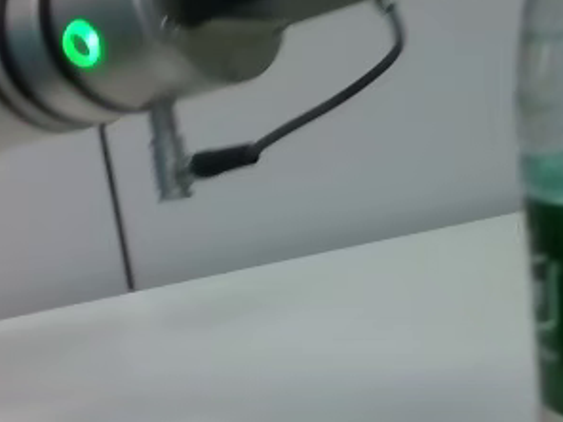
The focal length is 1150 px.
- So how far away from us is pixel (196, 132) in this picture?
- 780 mm
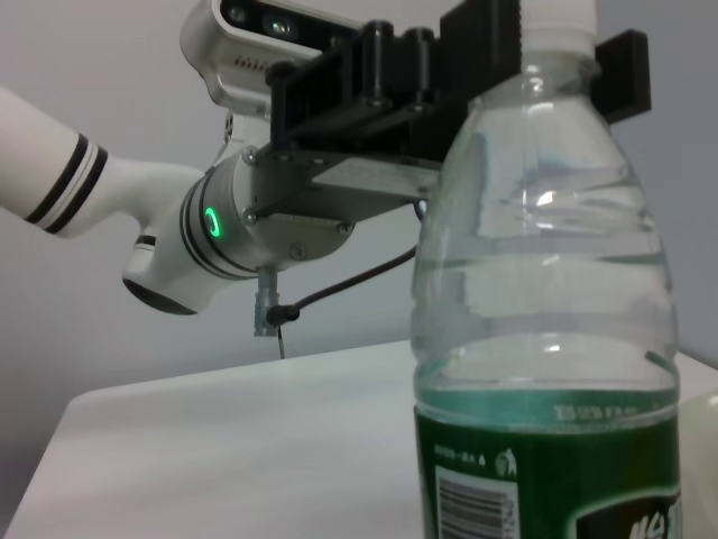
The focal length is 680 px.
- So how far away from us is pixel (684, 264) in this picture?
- 665 mm
